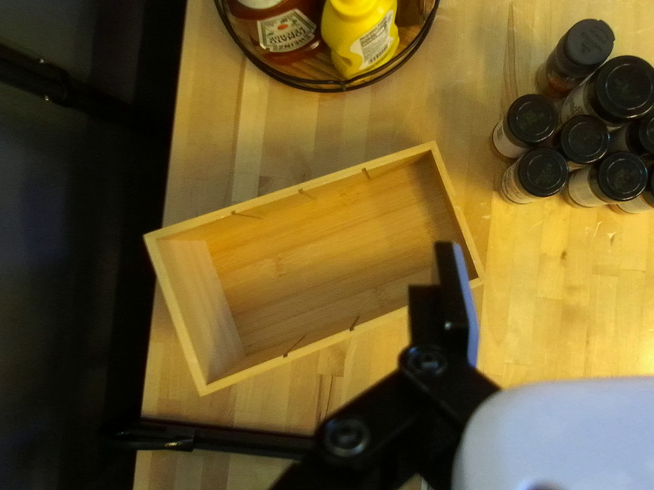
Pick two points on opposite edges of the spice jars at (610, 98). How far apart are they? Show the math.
Actual size: about 4.9 cm
Endpoints: (591, 76), (629, 119)
Size in the image = sqrt((629 - 591)^2 + (119 - 76)^2) = 57 px
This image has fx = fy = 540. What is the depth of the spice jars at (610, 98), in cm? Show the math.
Depth = focal length * actual size / size in the image = 540 * 4.9 / 57 = 46.4 cm
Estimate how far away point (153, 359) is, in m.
0.58
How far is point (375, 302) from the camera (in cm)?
56.7
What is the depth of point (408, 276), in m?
0.57
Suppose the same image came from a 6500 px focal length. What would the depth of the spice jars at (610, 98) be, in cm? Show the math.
Depth = focal length * actual size / size in the image = 6500 * 4.9 / 57 = 558.8 cm
